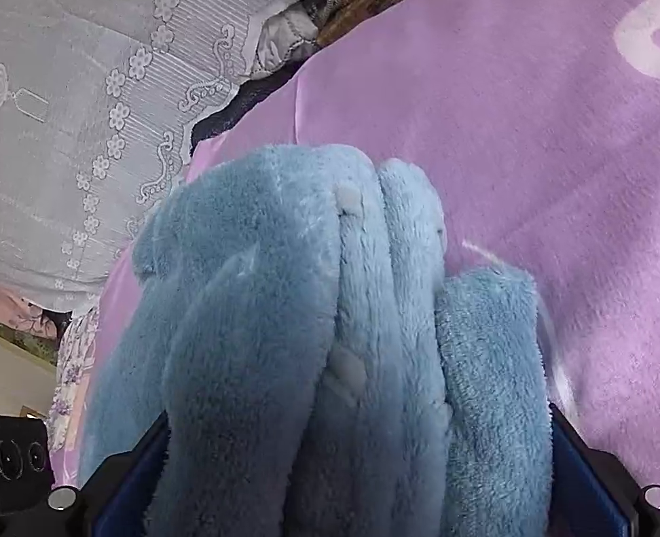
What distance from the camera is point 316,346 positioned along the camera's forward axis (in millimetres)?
87

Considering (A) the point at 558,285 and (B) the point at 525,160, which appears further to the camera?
(B) the point at 525,160

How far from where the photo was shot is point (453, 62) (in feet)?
0.59

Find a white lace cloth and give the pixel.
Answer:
(87, 34)

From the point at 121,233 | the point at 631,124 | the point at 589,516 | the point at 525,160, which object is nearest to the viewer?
the point at 589,516

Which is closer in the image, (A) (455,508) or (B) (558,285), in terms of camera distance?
(A) (455,508)

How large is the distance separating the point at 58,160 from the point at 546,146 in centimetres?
81.8

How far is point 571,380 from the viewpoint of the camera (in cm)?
9.2

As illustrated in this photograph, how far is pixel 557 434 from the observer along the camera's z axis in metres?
0.08

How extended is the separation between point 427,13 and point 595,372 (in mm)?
218

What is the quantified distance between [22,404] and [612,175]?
2.06 m

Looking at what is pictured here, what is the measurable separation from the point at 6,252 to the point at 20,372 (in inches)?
37.88

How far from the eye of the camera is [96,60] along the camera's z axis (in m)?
0.52

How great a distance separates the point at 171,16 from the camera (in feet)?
1.53

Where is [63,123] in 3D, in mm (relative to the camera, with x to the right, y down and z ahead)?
(-476, -262, 606)

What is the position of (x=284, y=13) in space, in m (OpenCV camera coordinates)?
(-0.063, -0.322, 0.460)

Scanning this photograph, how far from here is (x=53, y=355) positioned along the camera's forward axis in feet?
5.14

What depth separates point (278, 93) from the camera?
37.5cm
